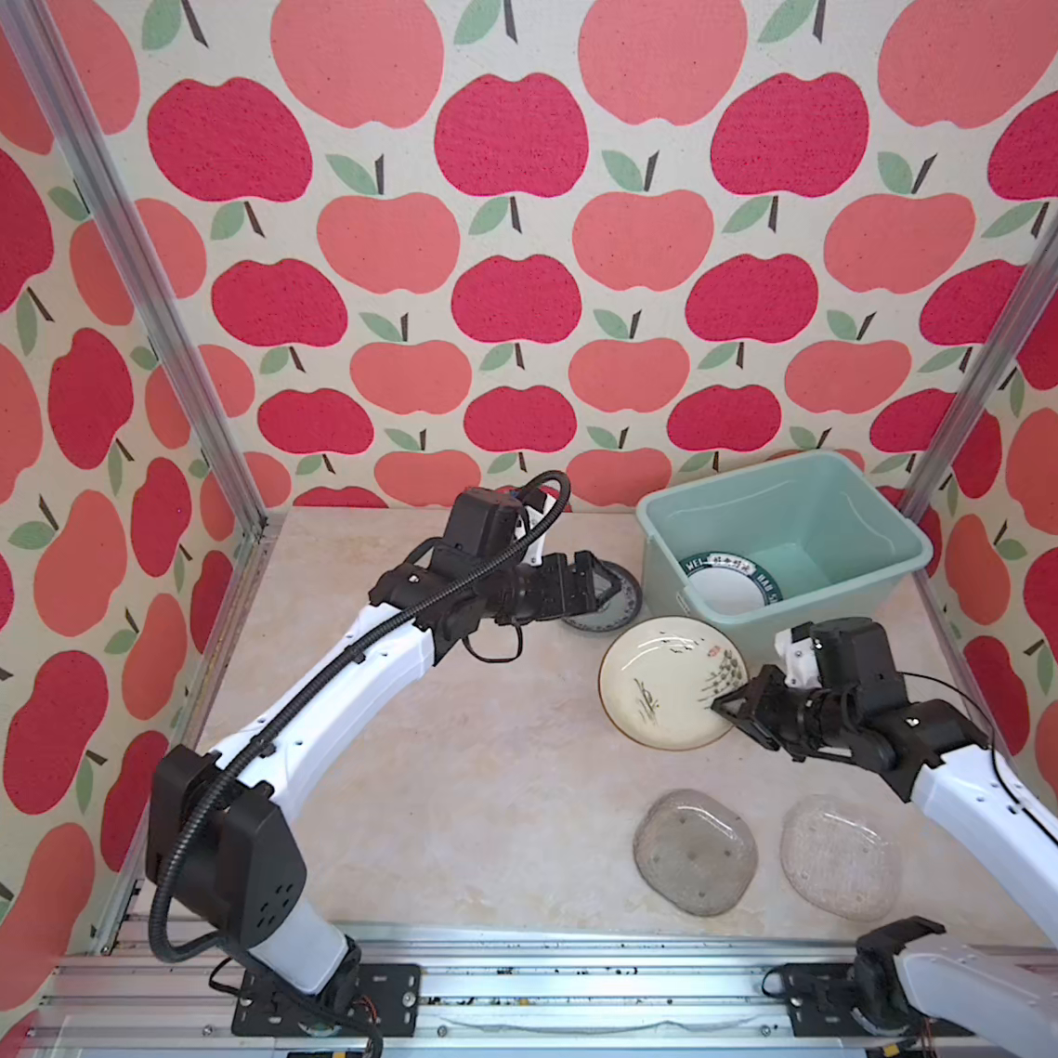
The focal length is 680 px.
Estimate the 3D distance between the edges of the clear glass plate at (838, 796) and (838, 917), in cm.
14.8
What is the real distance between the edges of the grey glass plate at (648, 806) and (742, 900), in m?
0.152
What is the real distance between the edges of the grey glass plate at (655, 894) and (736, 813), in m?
0.146
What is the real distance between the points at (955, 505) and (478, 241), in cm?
86.9
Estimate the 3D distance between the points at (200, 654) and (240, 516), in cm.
26.9
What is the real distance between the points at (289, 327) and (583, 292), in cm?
43.3
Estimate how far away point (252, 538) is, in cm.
126.5
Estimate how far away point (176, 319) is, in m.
0.964
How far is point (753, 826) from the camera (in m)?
0.869
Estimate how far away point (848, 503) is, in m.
1.054
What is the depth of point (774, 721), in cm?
71.0
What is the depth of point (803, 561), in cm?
118.0
